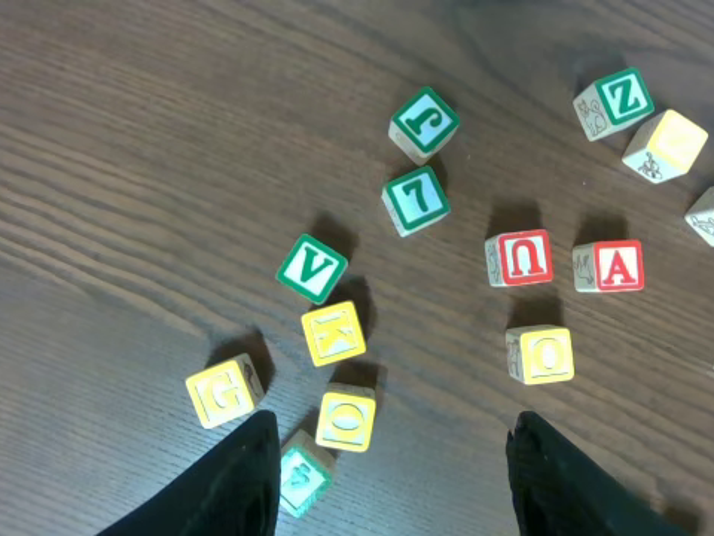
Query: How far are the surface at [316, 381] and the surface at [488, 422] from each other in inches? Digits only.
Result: 4.4
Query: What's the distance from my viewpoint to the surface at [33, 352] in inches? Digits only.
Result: 11.9
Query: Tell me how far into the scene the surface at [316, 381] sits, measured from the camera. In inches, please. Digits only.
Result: 11.8
